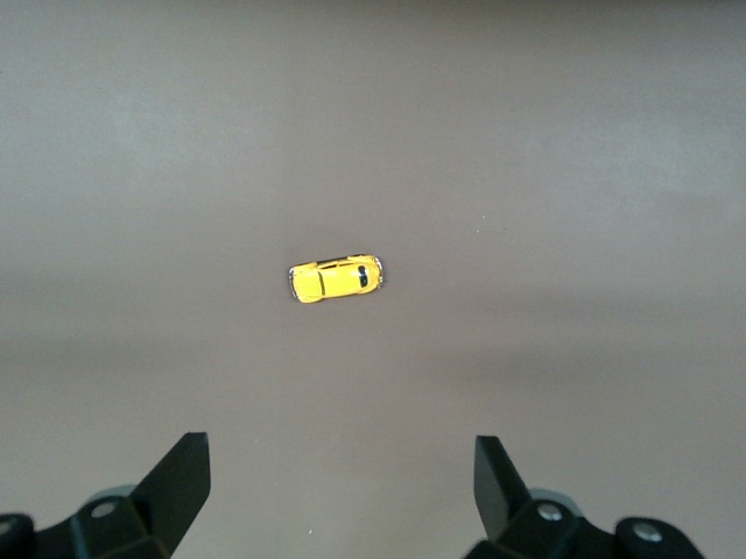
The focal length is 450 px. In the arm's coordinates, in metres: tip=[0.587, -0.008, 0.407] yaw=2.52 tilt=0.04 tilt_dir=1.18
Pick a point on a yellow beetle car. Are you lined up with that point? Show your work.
Yellow beetle car: at (356, 274)
Where the gripper would land: (360, 282)
Offset right in the image ≈ -0.005 m
Offset up in the image ≈ 0.010 m
Image right, in the arm's axes = (cos(yaw), sin(yaw)) = (cos(2.52), sin(2.52)) = (-0.813, 0.582)
Image up, in the arm's axes = (-sin(yaw), cos(yaw)) = (-0.582, -0.813)
Move = offset right · image right + offset up · image up = -0.005 · (-0.813, 0.582) + 0.010 · (-0.582, -0.813) = (-0.002, -0.011) m
Goal = tip + move = (0.587, -0.008) + (-0.002, -0.011) = (0.585, -0.019) m
Length of the move = √((-0.002)² + (-0.011)²) = 0.011 m
Lined up (within 0.02 m)? 0.011 < 0.02, so yes
